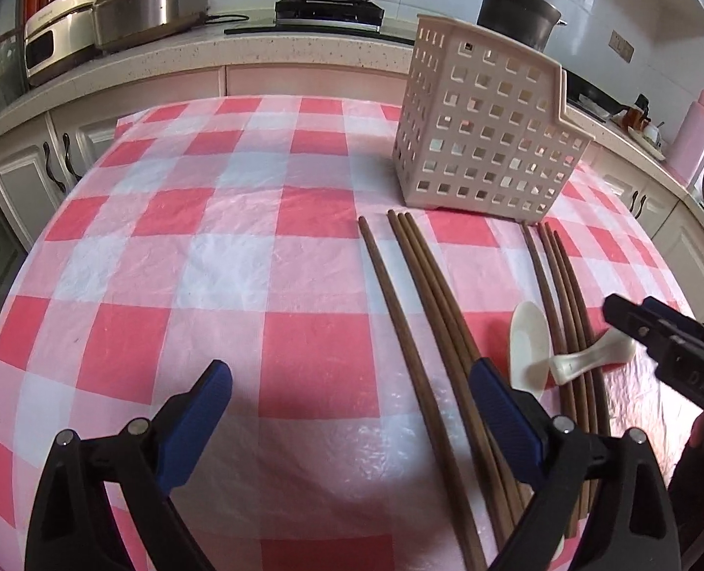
The camera sees the table at column 205, row 261 at a depth of 6.8in.
In camera coordinates, the cream perforated utensil basket at column 486, row 133 has a depth of 6.9in.
The range from the camera to the spot at pixel column 472, row 217 is 9.3in.
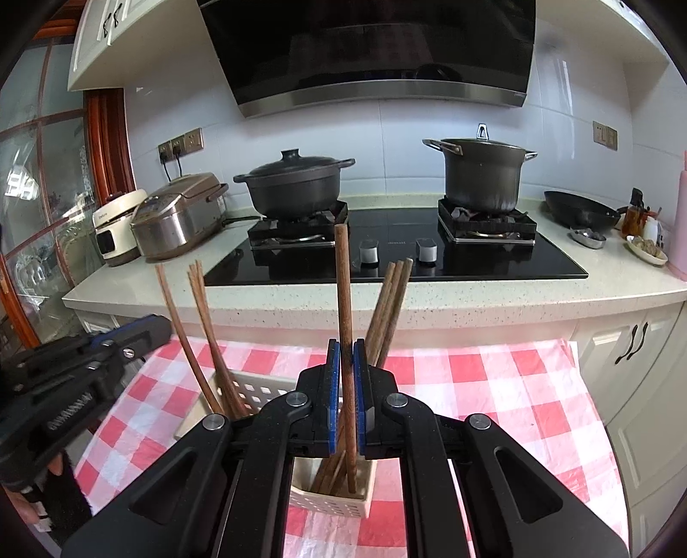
The camera sees the spot at pixel column 396, row 117 at a depth of 28.3in.
In camera coordinates, the white basket at column 330, row 500 has a depth of 5.8in.
The range from the camera to the spot at pixel column 287, row 163 is 21.0in.
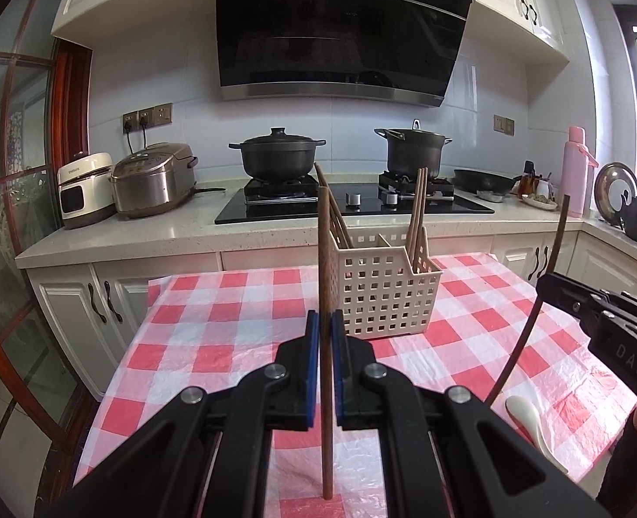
The camera sees the counter at column 152, row 236 at a depth of 21.0in.
In camera coordinates, the spot at pixel column 234, row 158 has a depth of 39.8in.
The range from the camera to the spot at pixel column 216, row 280 is 21.5in.
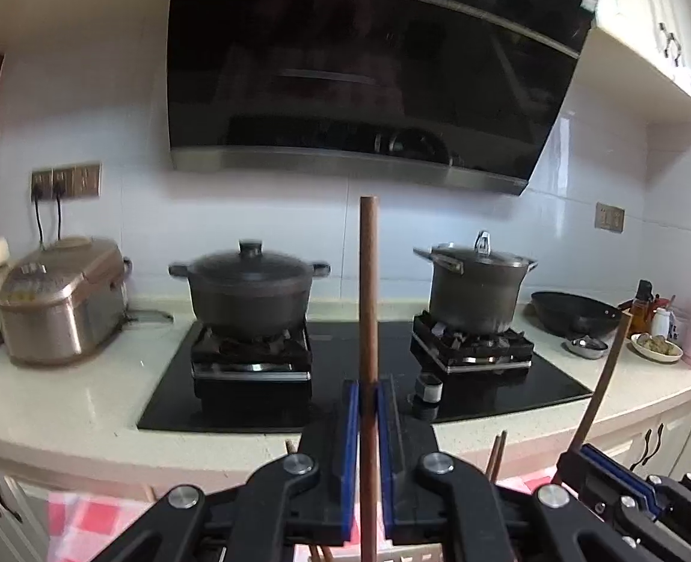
The camera sees the brown wooden chopstick at column 368, row 296 at a depth of 4.8in.
In camera coordinates, the spot at pixel column 639, row 180 has a depth of 43.0in.
The range from the camera to the spot at pixel column 143, row 322 is 31.8in.
